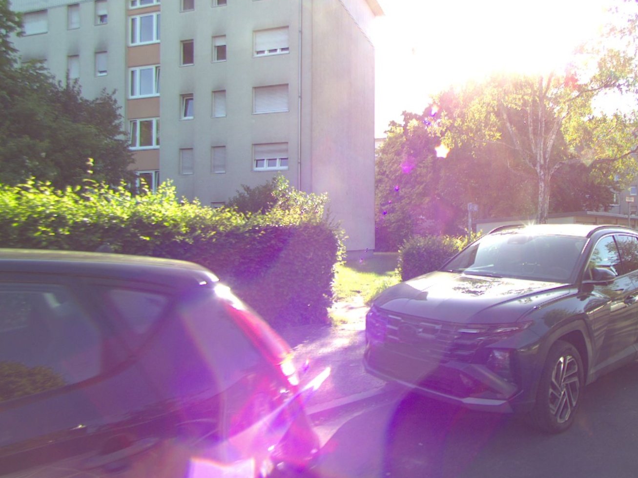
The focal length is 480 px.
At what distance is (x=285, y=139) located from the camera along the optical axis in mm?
22821

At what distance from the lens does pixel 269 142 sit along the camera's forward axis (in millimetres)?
23265

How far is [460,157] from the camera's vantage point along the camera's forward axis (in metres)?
31.3

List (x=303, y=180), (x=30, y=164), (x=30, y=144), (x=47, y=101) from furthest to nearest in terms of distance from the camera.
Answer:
(x=303, y=180), (x=47, y=101), (x=30, y=144), (x=30, y=164)

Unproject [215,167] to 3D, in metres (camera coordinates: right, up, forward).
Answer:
(-5.00, 3.38, 24.40)

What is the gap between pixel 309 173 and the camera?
22.3 metres

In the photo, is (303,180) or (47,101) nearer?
(47,101)

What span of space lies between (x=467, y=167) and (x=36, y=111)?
26787mm

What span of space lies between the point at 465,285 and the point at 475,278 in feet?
0.95

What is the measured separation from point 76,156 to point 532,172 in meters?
22.7

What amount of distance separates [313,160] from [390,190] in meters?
25.0

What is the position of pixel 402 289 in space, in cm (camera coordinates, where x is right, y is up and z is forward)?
(77, -44, 434)

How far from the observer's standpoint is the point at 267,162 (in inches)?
1036

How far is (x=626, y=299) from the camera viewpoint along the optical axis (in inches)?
172

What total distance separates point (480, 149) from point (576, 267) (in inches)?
928

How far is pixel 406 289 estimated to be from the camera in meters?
4.29

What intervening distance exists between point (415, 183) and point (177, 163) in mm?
23297

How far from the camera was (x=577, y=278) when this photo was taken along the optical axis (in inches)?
154

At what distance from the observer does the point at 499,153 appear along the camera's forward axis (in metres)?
29.6

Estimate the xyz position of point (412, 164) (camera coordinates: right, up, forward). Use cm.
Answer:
(820, 623, 4158)

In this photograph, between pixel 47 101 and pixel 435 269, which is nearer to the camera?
pixel 435 269

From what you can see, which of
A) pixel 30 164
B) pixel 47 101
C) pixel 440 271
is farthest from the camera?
pixel 47 101

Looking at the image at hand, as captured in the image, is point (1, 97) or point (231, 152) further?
point (231, 152)
